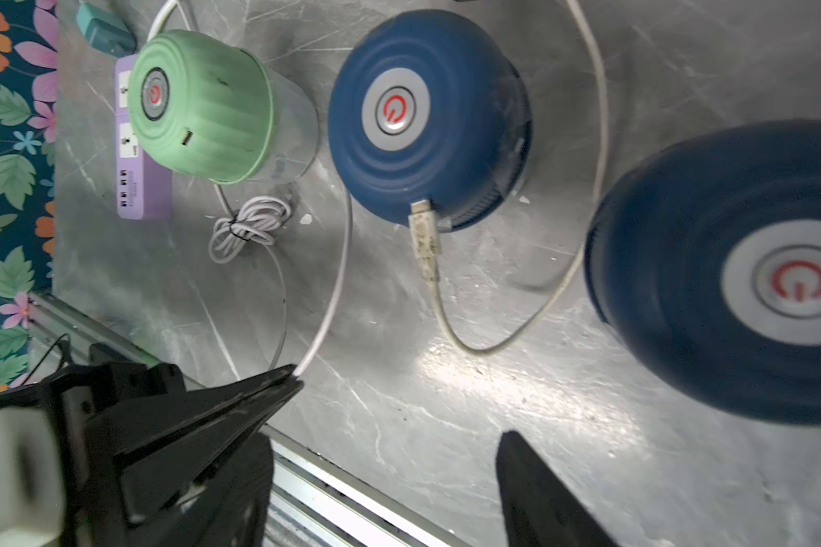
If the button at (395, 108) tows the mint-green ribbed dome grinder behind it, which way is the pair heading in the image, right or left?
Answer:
Right.
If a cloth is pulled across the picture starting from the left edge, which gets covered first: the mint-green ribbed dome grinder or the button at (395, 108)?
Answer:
The mint-green ribbed dome grinder.
